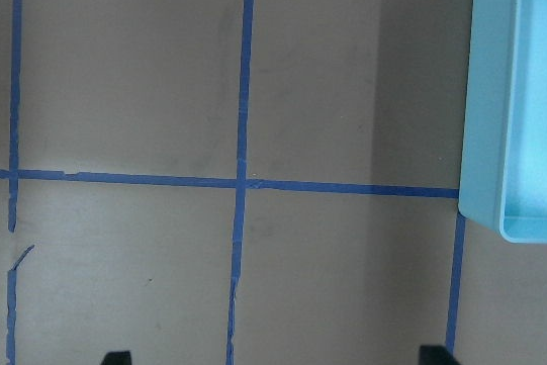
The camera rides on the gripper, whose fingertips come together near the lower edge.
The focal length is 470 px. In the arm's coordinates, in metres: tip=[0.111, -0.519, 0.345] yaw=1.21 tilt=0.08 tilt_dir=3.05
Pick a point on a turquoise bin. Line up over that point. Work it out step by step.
Turquoise bin: pixel (509, 107)
Spot straight below the gripper: (257, 237)
Gap right in the picture ≈ 0.216 m
Gap up in the picture ≈ 0.121 m
Picture right, in the arm's axes = (cos(yaw), sin(yaw)) = (cos(1.21), sin(1.21)) = (0.353, 0.936)
Picture up, in the arm's axes = (-sin(yaw), cos(yaw)) = (-0.936, 0.353)
Move = gap right × picture right + gap up × picture up = 0.216 × (0.353, 0.936) + 0.121 × (-0.936, 0.353) = (-0.037, 0.245) m
New position = tip + move = (0.111, -0.519) + (-0.037, 0.245) = (0.074, -0.274) m
Length of the move = √((-0.037)² + 0.245²) = 0.248 m
Lined up already (within 0.02 m)? 0.248 ≥ 0.02, so no
